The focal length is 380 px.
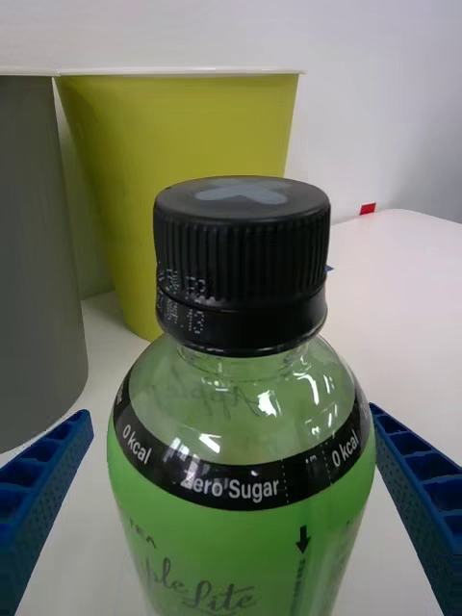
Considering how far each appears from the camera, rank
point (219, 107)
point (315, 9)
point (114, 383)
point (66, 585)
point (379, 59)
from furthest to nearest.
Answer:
1. point (379, 59)
2. point (315, 9)
3. point (114, 383)
4. point (219, 107)
5. point (66, 585)

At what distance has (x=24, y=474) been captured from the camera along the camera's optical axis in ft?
0.362

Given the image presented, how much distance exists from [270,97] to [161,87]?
81 mm

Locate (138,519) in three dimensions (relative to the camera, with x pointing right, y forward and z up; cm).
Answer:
(-1.8, 7.2, -4.0)

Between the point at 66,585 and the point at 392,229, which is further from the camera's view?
the point at 392,229

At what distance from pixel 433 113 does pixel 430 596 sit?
0.737m

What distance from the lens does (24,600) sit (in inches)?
7.44

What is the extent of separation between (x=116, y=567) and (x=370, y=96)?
0.658 m

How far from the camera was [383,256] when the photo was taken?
546 millimetres

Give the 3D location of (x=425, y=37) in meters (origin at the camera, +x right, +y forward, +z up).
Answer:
(0.302, 0.578, 0.421)

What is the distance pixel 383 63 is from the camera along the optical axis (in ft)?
1.831

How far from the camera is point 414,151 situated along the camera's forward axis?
0.688 meters

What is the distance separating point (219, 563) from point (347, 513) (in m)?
0.025

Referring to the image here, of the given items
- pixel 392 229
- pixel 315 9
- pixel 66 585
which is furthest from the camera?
pixel 392 229

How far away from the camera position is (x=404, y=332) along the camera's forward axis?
38.6cm

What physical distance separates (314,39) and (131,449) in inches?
22.39

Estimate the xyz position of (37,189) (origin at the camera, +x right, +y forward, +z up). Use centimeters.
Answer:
(-11.3, 22.0, 7.1)

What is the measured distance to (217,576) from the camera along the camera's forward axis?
0.069m

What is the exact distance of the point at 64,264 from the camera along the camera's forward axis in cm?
26.4

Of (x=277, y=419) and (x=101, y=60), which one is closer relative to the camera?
(x=277, y=419)

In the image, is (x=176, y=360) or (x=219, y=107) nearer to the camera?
(x=176, y=360)

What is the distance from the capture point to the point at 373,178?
667mm

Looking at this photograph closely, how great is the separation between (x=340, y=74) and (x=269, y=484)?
60.6 cm
